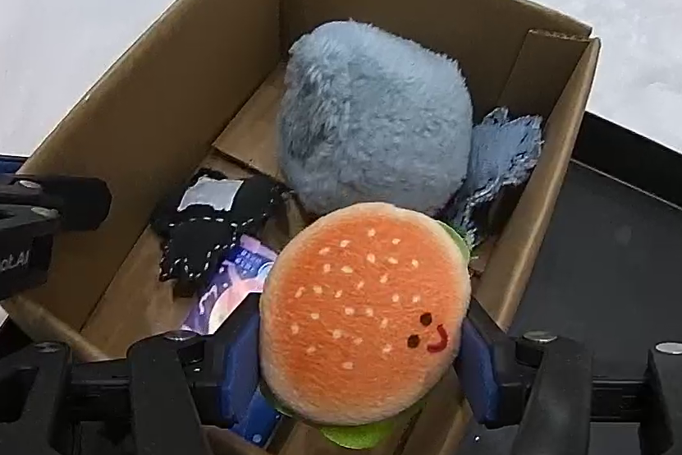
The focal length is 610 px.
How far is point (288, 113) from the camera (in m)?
0.258
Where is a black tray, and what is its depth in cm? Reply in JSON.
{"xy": [658, 248], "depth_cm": 28.7}
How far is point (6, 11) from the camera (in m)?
0.372
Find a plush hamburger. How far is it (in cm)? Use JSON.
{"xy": [367, 300], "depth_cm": 11.9}
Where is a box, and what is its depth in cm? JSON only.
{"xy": [193, 96], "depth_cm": 25.2}
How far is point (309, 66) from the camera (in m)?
0.229
